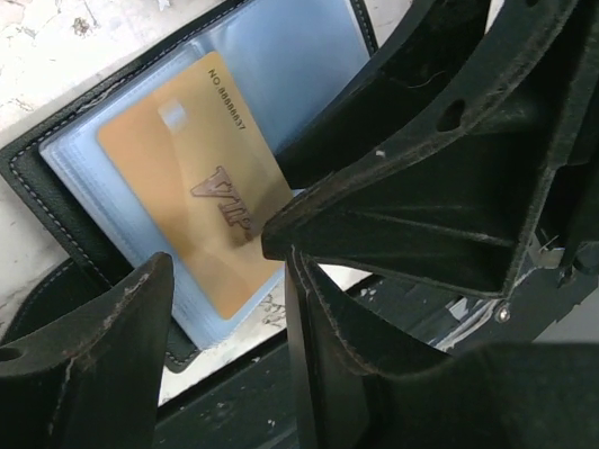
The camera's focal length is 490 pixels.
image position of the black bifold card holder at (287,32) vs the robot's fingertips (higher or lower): Higher.
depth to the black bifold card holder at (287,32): 190 mm.
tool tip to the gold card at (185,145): 48 mm.
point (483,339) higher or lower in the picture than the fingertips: Lower.
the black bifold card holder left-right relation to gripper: Right.
